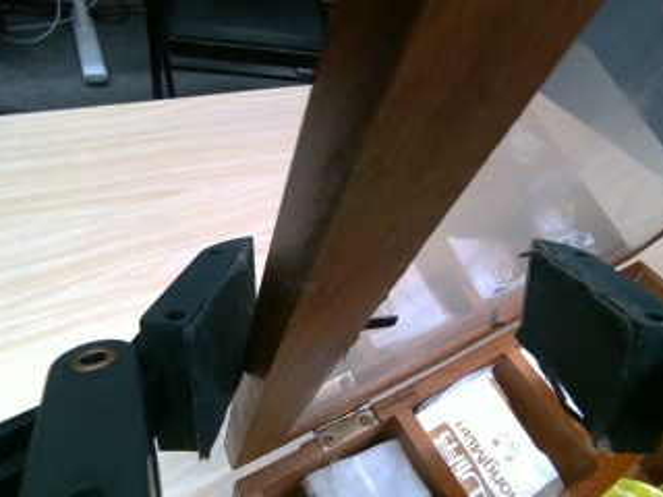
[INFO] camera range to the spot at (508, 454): 7.2 inches
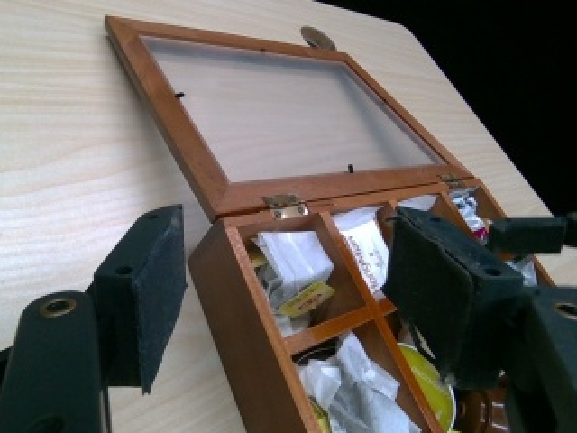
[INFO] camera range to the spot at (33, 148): 8.1 inches
